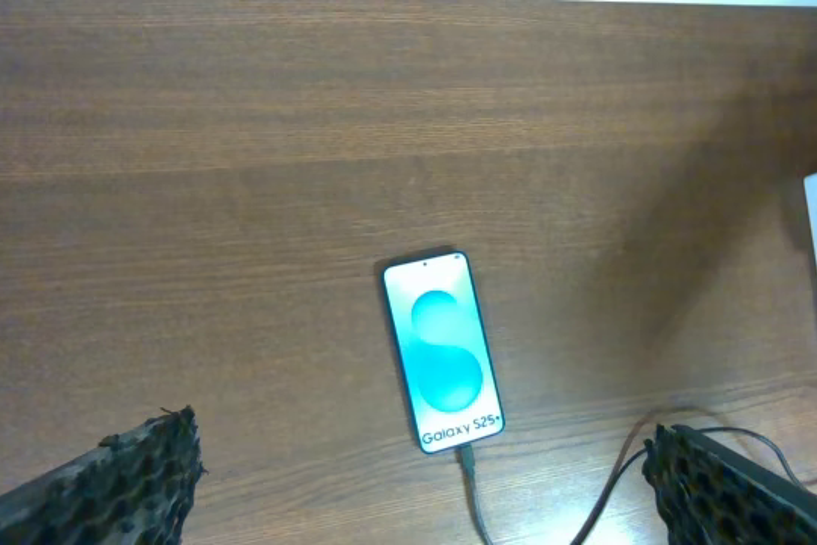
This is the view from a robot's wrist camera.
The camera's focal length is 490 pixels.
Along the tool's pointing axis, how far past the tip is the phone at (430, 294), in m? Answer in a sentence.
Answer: The fingertips would draw even with the phone at (430, 294) after a forward move of 0.292 m.
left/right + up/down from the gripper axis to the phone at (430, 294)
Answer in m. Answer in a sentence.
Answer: Move the gripper 0.003 m to the left and 0.124 m down.
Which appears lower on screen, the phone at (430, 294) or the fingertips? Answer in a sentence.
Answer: In the picture, the fingertips appear lower than the phone at (430, 294).
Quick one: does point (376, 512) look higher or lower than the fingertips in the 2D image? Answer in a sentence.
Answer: Point (376, 512) is lower in the 2D image.
